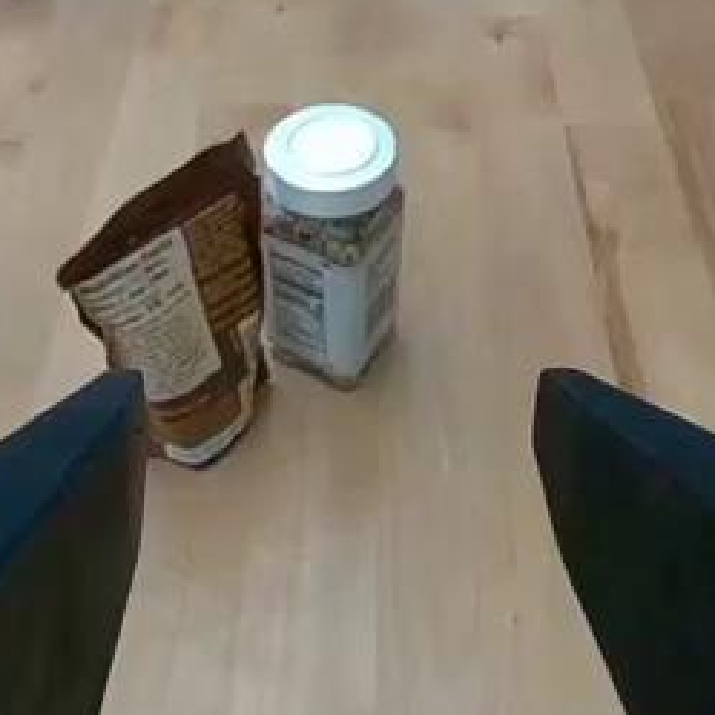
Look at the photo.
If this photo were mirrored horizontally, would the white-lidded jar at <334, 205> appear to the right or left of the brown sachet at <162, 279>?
Left.
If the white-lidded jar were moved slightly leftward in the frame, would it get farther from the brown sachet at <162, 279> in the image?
No.
